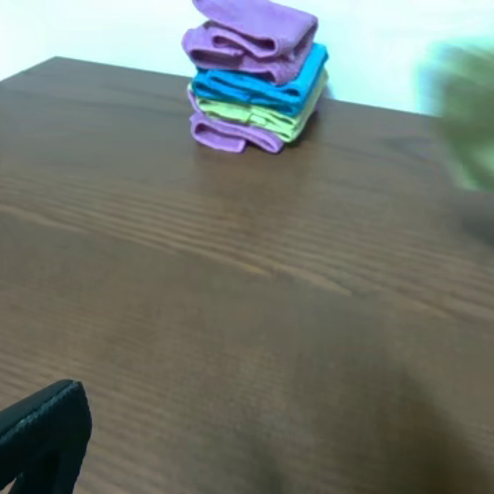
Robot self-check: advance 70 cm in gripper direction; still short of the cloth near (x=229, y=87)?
no
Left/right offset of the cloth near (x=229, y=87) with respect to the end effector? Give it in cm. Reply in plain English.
I'd say 6.1 cm to the left.
